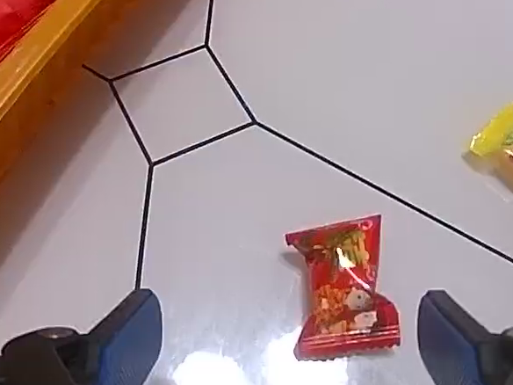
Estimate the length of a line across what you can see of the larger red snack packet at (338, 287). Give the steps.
True span: about 4.2 cm
Opposite edges: (329, 226), (349, 351)
Span in the image = sqrt((349 - 329)^2 + (351 - 226)^2) = 127 px
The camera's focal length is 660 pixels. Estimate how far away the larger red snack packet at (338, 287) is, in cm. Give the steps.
Distance = focal length * true span / span in the image = 660 * 4.2 / 127 = 21.8 cm
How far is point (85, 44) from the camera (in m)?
0.25
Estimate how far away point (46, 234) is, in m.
0.22
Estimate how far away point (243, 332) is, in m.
0.21
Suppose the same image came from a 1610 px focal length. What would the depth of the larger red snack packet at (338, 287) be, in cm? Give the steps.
Distance = focal length * true span / span in the image = 1610 * 4.2 / 127 = 53.2 cm
